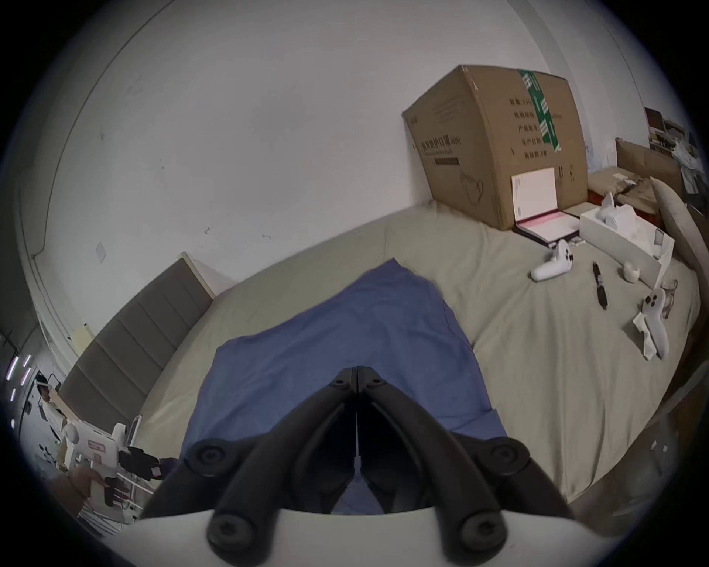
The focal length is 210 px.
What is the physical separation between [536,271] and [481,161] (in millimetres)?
363

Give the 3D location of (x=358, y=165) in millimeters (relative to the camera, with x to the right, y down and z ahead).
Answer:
(20, -594, 943)

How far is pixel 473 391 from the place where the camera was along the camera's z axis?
0.226 meters

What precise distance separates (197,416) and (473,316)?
66.7cm

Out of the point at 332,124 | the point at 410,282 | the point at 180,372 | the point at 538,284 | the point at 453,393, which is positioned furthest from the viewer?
the point at 332,124

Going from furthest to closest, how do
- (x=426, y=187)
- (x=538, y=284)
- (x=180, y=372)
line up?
(x=426, y=187)
(x=180, y=372)
(x=538, y=284)

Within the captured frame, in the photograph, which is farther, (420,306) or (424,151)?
(424,151)

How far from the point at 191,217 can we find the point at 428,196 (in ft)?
4.588

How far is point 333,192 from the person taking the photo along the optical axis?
1.005 m

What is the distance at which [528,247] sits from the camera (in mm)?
402

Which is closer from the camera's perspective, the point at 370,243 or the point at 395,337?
the point at 395,337

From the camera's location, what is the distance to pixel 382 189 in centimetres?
101.1

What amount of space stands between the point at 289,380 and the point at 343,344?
0.432 ft

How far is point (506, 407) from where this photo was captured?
18.5 cm

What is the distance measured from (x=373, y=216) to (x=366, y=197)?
108 mm

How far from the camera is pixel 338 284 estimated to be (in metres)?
0.627

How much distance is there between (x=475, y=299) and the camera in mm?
360

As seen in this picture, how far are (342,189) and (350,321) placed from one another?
0.784 metres

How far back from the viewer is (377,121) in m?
0.834

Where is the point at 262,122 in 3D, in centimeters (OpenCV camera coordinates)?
(-46.3, -81.7, 78.4)

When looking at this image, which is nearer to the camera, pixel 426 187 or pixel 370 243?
pixel 370 243

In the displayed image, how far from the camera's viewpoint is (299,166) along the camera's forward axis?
0.926 meters

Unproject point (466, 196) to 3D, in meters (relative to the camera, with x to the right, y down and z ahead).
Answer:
(0.412, -0.319, 0.658)
